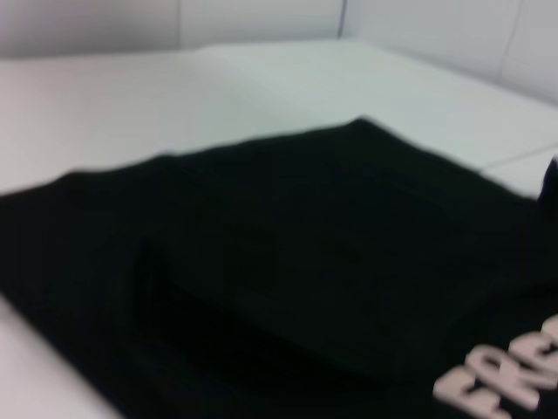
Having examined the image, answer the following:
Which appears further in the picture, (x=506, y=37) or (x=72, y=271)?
(x=506, y=37)

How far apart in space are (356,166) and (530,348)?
0.268 metres

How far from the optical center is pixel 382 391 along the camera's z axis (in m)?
0.308

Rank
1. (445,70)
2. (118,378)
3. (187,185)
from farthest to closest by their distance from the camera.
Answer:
(445,70) → (187,185) → (118,378)

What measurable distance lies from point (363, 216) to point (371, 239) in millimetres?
38

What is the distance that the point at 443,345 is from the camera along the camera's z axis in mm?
345

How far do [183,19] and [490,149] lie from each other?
0.581 metres

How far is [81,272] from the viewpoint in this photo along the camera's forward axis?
1.200 ft

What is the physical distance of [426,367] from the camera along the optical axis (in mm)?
327

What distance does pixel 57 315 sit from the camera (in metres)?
0.329

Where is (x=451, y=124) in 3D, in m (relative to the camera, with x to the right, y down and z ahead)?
(0.242, -0.120, 0.728)

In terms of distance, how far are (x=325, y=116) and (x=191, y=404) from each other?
18.99 inches

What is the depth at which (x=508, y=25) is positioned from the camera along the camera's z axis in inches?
38.19

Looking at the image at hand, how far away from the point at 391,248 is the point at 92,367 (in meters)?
0.249

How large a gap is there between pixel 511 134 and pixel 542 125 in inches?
3.48

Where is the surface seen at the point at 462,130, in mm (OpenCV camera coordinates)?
(252, -110, 713)

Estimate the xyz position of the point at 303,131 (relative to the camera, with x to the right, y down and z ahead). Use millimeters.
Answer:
(37, -98, 641)

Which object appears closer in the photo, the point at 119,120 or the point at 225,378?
the point at 225,378

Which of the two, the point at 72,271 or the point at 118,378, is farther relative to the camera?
the point at 72,271

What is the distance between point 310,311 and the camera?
358 millimetres

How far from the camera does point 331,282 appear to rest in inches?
15.32

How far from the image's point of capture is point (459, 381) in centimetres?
32.1

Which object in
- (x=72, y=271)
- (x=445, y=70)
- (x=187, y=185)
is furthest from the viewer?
(x=445, y=70)
